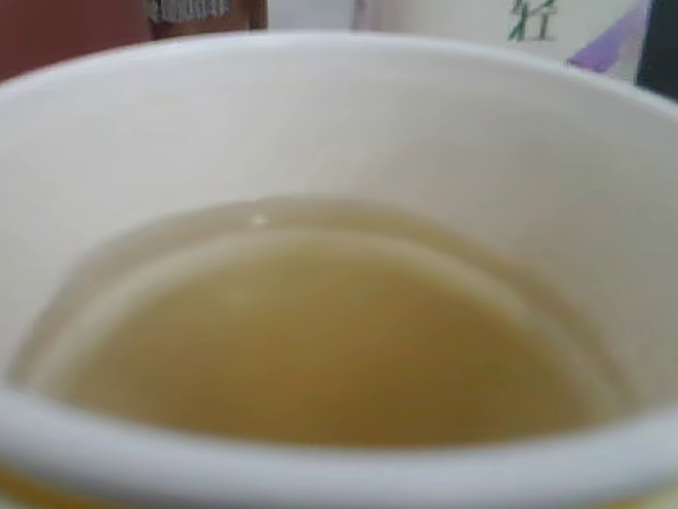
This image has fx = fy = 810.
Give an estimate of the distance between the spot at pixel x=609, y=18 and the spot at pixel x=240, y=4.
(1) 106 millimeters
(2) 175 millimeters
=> (1)
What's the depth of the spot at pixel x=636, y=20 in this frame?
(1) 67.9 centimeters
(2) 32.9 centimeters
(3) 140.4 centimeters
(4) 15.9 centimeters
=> (4)
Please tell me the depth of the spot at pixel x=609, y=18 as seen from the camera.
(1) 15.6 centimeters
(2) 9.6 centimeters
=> (1)
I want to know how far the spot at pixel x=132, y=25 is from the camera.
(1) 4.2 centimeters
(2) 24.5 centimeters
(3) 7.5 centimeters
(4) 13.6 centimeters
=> (4)
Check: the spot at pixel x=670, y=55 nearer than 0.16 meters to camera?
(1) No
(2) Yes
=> (1)
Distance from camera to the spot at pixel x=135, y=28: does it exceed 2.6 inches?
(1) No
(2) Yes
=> (2)
